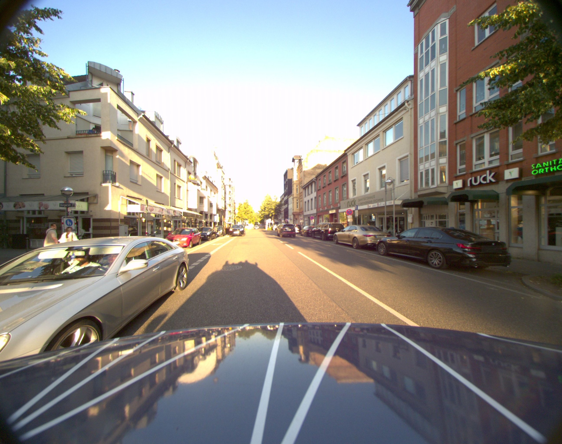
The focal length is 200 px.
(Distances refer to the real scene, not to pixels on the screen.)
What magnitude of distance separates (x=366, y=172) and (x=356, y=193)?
2659 millimetres

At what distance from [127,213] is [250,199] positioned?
53424mm

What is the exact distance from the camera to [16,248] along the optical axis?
13.3 meters

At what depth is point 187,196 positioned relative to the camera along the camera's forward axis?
27.0 meters

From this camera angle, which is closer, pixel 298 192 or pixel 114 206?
pixel 114 206

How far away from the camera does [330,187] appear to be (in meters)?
28.3

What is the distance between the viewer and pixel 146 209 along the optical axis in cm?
1452

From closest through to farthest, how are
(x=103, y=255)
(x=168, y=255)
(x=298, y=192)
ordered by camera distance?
(x=103, y=255)
(x=168, y=255)
(x=298, y=192)

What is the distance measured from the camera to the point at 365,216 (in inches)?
778

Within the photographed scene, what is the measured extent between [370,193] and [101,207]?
68.2 feet

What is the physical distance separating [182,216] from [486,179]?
2435cm

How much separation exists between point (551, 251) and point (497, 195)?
2.73m

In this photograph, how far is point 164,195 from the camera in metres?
20.1

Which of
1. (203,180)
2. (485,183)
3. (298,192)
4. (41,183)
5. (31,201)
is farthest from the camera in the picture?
(298,192)

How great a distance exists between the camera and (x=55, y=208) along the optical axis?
11645mm

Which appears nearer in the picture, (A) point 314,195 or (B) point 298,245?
(B) point 298,245

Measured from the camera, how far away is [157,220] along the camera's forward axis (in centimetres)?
2119

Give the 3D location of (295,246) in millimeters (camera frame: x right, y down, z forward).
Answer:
(966, 1576, 14079)

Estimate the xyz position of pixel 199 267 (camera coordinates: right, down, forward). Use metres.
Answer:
(-3.29, 1.73, 7.83)

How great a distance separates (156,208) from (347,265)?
50.9 ft

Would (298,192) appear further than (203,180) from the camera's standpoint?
Yes

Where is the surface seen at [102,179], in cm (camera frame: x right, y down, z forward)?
(-1177, -294, 1295)

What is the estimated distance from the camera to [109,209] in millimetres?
12703
